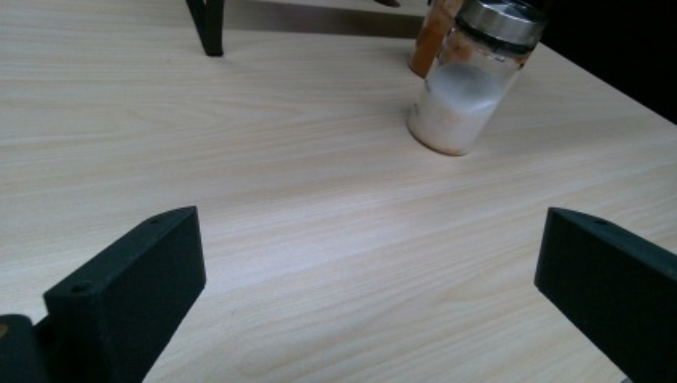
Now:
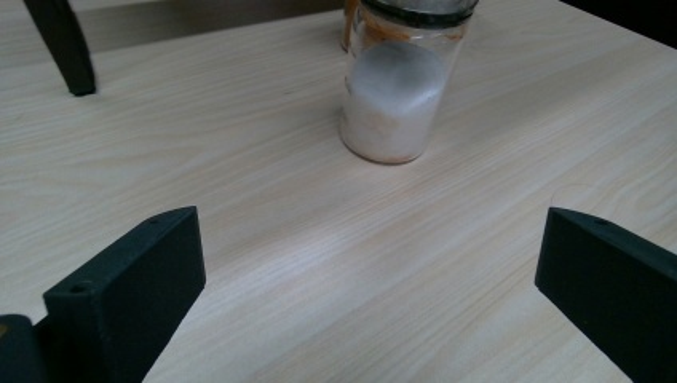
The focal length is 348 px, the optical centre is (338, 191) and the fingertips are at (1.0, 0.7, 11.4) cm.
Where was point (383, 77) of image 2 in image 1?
[455, 85]
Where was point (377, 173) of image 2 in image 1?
[434, 157]
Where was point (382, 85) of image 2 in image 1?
[453, 90]
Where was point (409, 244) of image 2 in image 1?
[454, 209]
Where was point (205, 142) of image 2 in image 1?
[304, 108]
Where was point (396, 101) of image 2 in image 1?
[462, 103]
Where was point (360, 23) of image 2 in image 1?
[446, 39]
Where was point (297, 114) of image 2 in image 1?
[374, 105]
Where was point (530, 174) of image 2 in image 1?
[551, 185]
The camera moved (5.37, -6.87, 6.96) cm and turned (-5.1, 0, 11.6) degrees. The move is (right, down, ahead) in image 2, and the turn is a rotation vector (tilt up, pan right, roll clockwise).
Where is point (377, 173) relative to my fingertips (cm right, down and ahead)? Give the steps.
Match in image 1: (434, 157)
Lens distortion: small
Corrected for the turn = (434, 157) rotated by (5.1, 0, -11.6) degrees = (423, 107)
Disparity in y = 107 − 173 = -66 px
Pixels from centre = 107 − 191 = -84 px
Depth = (focal length × move down − pixels from centre × move ahead) ÷ disparity = (348 × (-6.87) − (-84) × 6.96) ÷ (-66) = (-2390.76 − (-584.64)) ÷ (-66) = -1806.12 ÷ (-66) = 27.4 cm
Right of the camera = (x − centre x) × depth ÷ focal length = (377 − 338) × 27.4 ÷ 348 = 3.1 cm
Down from the camera = (y − centre y) × depth ÷ focal length = (173 − 191) × 27.4 ÷ 348 = -1.4 cm
From the fingertips = (right, down, depth) − fingertips = (3.1, -1.4, 27.4) − (1.0, 0.7, 11.4) = (2.1, -2.1, 16.0) cm
Is that point where the fingertips would close? no
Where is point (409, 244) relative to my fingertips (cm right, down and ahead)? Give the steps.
Match in image 1: (454, 209)
Lens distortion: small
Corrected for the turn = (454, 209) rotated by (5.1, 0, -11.6) degrees = (452, 154)
Disparity in y = 154 − 244 = -90 px
Pixels from centre = 154 − 191 = -37 px
Depth = (focal length × move down − pixels from centre × move ahead) ÷ disparity = (348 × (-6.87) − (-37) × 6.96) ÷ (-90) = (-2390.76 − (-257.52)) ÷ (-90) = -2133.24 ÷ (-90) = 23.7 cm
Right of the camera = (x − centre x) × depth ÷ focal length = (409 − 338) × 23.7 ÷ 348 = 4.8 cm
Down from the camera = (y − centre y) × depth ÷ focal length = (244 − 191) × 23.7 ÷ 348 = 3.6 cm
From the fingertips = (right, down, depth) − fingertips = (4.8, 3.6, 23.7) − (1.0, 0.7, 11.4) = (3.8, 2.9, 12.3) cm
Is that point where the fingertips would close? no
